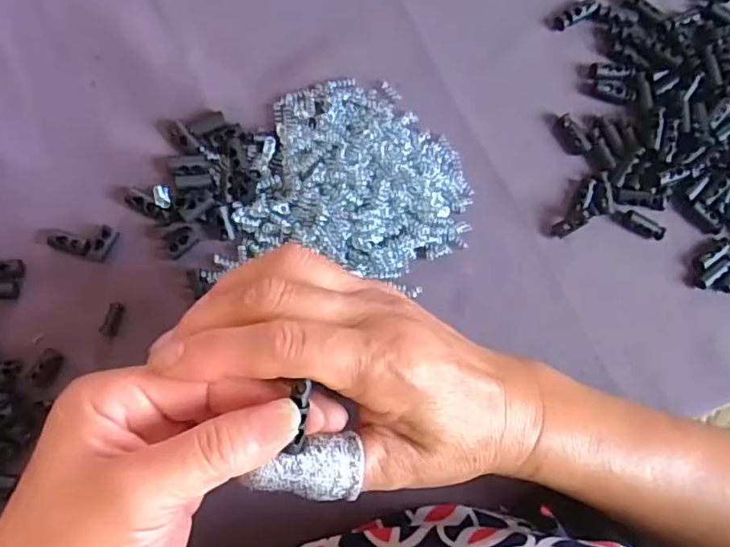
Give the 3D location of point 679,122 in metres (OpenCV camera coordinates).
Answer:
(0.178, -0.085, 0.343)

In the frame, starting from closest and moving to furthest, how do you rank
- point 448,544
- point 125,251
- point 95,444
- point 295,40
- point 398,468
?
point 95,444
point 398,468
point 448,544
point 125,251
point 295,40

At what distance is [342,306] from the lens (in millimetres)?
214

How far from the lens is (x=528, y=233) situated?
34.2 cm

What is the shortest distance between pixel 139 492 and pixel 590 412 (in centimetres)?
19.0

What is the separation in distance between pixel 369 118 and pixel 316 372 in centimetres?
17.0

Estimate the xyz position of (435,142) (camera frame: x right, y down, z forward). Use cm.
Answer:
(3.8, -7.1, 33.0)

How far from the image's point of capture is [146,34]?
31.5 centimetres

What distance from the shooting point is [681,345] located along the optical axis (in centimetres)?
35.4

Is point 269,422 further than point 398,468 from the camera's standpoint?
No

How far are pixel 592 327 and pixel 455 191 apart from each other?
115 millimetres

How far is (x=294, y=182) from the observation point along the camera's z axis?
1.005ft

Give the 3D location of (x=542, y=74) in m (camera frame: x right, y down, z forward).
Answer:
(0.103, -0.115, 0.353)

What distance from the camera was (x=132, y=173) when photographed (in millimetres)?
307

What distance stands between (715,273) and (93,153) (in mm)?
354

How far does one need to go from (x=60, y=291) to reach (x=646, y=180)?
1.072 ft

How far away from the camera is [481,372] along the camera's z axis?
0.235m

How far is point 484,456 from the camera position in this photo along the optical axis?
231 millimetres

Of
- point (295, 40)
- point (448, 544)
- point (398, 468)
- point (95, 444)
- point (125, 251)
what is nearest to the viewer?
point (95, 444)

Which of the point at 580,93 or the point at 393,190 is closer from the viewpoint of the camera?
the point at 393,190

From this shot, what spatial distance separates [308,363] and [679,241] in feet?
0.871

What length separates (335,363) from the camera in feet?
0.640

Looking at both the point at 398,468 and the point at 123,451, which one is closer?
the point at 123,451
